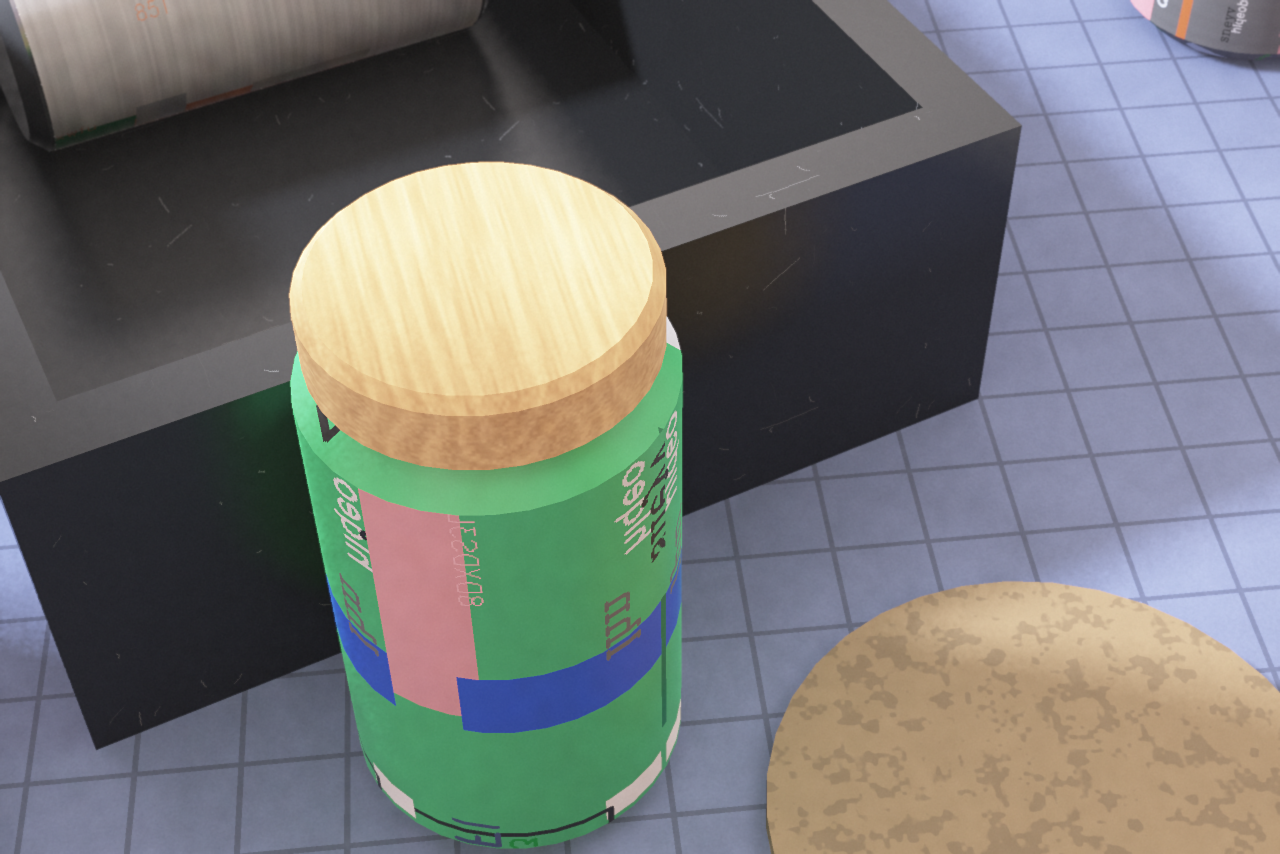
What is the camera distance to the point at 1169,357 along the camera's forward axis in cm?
43.6

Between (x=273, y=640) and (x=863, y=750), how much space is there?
0.114 m

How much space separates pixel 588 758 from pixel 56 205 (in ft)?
0.744

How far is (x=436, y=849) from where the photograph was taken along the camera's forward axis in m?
0.350

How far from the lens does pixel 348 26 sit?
480mm

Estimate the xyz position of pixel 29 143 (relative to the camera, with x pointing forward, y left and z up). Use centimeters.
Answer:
(49.2, 15.5, 7.2)

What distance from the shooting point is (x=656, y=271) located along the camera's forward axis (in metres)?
0.286

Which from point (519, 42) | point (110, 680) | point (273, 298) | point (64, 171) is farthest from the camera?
point (519, 42)

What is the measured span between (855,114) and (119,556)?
0.576 ft

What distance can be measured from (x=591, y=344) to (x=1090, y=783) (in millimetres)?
142

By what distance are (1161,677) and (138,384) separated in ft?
0.647

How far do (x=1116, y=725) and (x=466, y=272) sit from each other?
0.159 metres

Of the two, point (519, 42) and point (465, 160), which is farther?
point (519, 42)

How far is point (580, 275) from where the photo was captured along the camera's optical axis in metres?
0.285

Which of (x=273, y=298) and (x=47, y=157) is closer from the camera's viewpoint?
(x=273, y=298)

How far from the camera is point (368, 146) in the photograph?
489 millimetres

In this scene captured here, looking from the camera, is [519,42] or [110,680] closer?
[110,680]

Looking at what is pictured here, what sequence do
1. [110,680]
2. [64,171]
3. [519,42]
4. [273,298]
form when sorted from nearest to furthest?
[110,680] < [273,298] < [64,171] < [519,42]

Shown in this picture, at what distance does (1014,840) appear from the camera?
34.5 centimetres

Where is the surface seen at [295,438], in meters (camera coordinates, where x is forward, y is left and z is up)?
(0.337, 0.060, -0.002)

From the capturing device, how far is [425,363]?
0.893 feet

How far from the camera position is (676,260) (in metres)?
0.353

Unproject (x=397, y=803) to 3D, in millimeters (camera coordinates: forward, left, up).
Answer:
(348, 44, -68)
